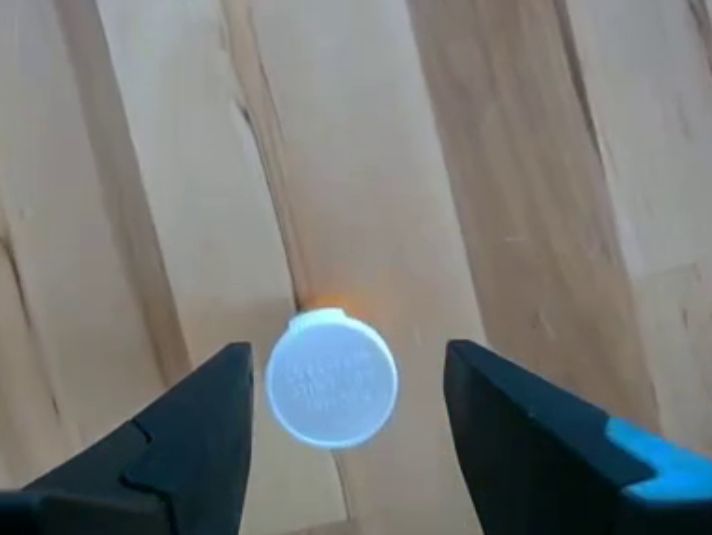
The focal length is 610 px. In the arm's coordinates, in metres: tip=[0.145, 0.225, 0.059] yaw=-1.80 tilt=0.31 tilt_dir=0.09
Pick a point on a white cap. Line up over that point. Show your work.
White cap: at (356, 388)
Going straight down, the gripper lands at: (360, 356)
Error right in the picture ~ -0.001 m
Error up in the picture ~ -0.006 m
Picture right, in the arm's axes = (cos(yaw), sin(yaw)) = (cos(-1.80), sin(-1.80)) = (-0.227, -0.974)
Picture up, in the arm's axes = (-sin(yaw), cos(yaw)) = (0.974, -0.227)
Move = error right * picture right + error up * picture up = -0.001 * (-0.227, -0.974) + (-0.006) * (0.974, -0.227) = (-0.006, 0.002) m
Target = tip + move = (0.145, 0.225) + (-0.006, 0.002) = (0.139, 0.227) m
Length of the move = sqrt((-0.006)**2 + 0.002**2) = 0.006 m
Already lined up (within 0.02 m)? 0.006 < 0.02, so yes
